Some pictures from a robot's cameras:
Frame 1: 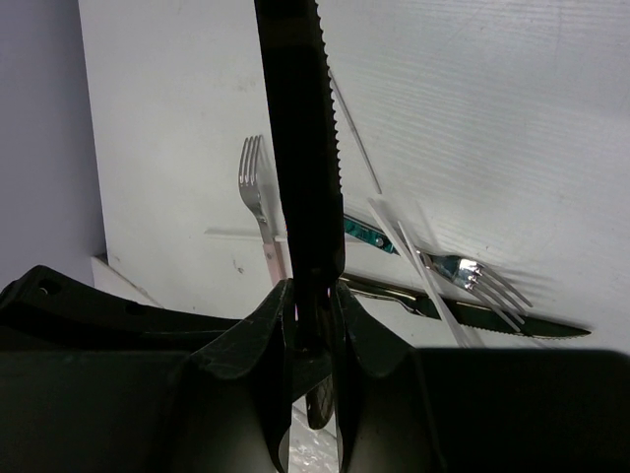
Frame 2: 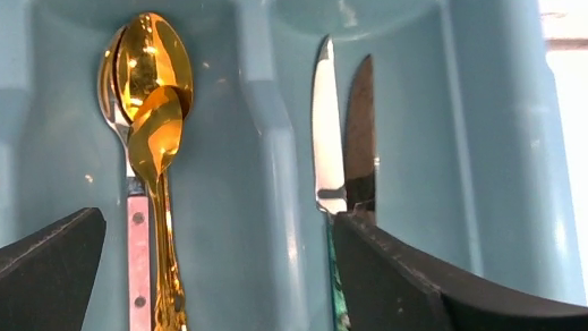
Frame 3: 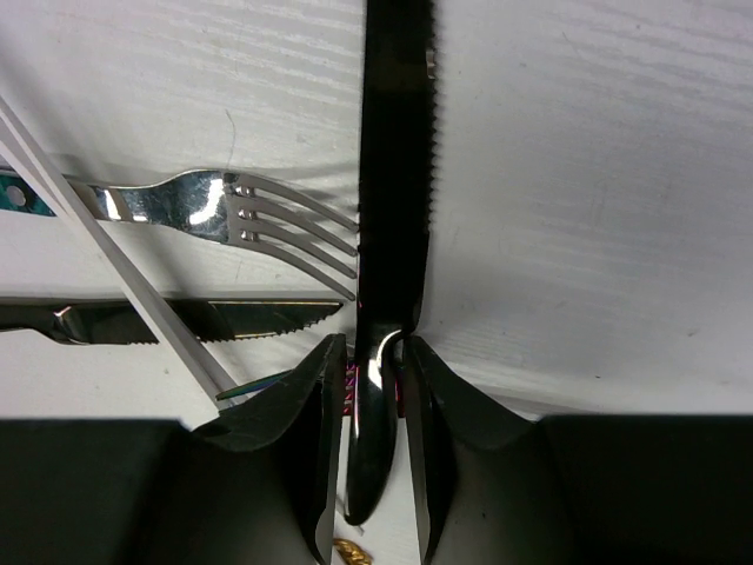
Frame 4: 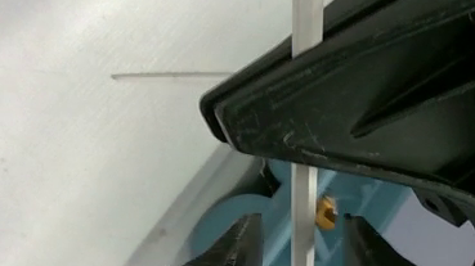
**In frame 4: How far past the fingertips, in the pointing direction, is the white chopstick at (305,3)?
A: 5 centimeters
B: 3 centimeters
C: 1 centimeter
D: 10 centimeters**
B

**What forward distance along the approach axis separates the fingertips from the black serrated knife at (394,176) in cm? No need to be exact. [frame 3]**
2 centimeters

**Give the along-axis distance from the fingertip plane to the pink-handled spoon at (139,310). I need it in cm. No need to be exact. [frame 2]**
1 centimeter

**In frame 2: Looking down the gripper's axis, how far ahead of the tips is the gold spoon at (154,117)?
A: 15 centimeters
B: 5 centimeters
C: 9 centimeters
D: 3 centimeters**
C

